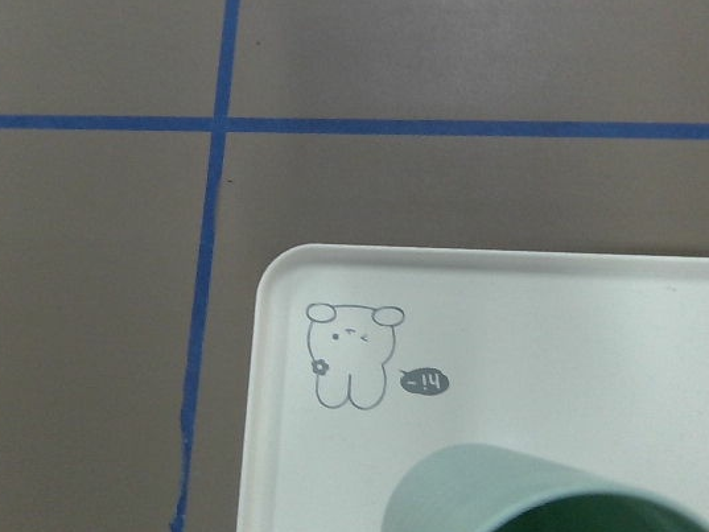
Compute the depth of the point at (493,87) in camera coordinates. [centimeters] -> ~38.4 centimeters
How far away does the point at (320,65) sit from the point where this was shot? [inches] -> ~15.7 inches
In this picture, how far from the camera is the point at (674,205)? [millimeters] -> ~365 millimeters
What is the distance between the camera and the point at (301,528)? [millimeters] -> ~363 millimeters
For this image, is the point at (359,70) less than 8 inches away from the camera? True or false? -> false
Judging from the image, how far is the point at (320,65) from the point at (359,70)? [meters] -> ~0.027 meters
